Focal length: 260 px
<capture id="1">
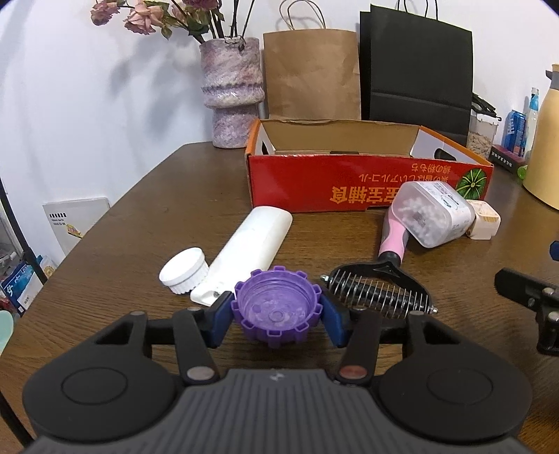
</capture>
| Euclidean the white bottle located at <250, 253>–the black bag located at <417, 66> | 51 cm. |
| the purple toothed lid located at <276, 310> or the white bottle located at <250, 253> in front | The purple toothed lid. |
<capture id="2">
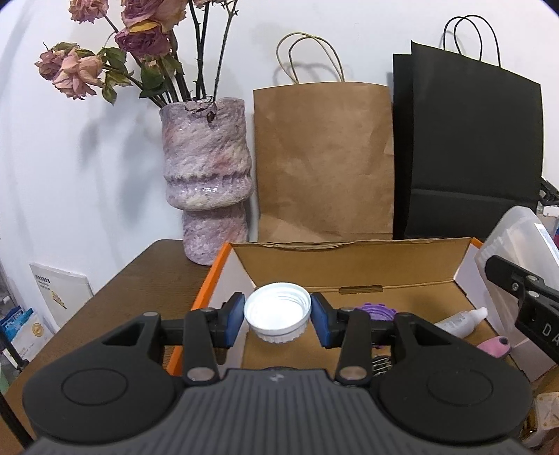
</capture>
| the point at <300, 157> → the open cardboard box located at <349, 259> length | 16 cm. |
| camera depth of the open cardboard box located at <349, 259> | 30 cm. |
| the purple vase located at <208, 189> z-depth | 33 cm. |
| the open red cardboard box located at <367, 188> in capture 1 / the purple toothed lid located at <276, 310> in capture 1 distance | 19 cm. |
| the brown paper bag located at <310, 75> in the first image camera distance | 48 cm. |
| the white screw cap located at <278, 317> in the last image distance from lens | 13 cm. |
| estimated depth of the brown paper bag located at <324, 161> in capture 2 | 35 cm. |
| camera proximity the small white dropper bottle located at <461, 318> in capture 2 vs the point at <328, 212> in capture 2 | The small white dropper bottle located at <461, 318> in capture 2. |
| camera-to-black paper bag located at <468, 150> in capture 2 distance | 27 cm. |
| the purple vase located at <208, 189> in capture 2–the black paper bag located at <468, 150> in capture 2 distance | 36 cm. |
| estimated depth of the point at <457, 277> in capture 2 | 30 cm. |
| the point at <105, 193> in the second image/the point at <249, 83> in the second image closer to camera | The point at <249, 83> in the second image. |
